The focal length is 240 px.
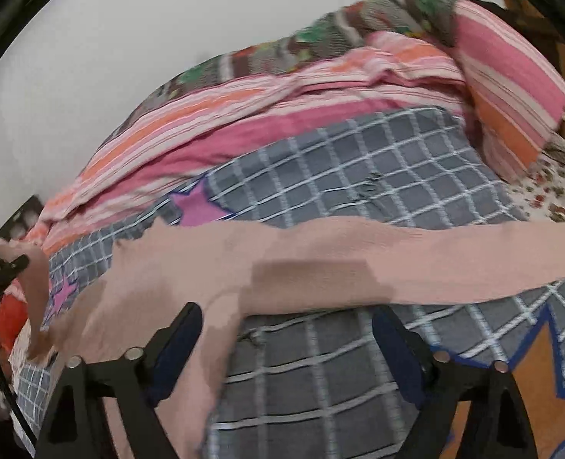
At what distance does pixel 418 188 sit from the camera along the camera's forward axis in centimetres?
24.1

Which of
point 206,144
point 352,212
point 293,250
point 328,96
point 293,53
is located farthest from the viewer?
point 293,53

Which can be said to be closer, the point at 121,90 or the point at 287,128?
the point at 287,128

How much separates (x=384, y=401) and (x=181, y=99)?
534mm

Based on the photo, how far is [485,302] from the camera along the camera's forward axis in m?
0.122

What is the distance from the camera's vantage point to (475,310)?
0.402 feet

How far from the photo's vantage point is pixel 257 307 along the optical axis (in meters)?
0.198

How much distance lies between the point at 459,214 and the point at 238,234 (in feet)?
0.862

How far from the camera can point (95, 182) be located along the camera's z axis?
37.7 cm

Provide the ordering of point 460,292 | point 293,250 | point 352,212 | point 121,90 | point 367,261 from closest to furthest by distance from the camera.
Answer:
point 460,292
point 367,261
point 293,250
point 352,212
point 121,90

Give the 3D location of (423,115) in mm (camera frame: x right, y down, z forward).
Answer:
(194, -162, 260)

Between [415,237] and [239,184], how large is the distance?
0.792 feet

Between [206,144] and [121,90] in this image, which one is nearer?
[206,144]

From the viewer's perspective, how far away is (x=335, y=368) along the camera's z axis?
13.2 centimetres

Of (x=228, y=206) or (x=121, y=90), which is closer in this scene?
(x=228, y=206)

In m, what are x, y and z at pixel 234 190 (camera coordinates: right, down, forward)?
(-0.069, -0.056, 0.336)

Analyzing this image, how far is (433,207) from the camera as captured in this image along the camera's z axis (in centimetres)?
21.9

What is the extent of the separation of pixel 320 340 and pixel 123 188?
17.18 inches

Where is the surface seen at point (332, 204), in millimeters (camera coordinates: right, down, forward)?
(58, -30, 273)

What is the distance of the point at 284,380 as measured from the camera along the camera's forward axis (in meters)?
0.136

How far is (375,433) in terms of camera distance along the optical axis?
8.5cm

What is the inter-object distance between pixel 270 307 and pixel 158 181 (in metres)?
0.313

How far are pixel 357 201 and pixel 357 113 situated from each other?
0.455ft
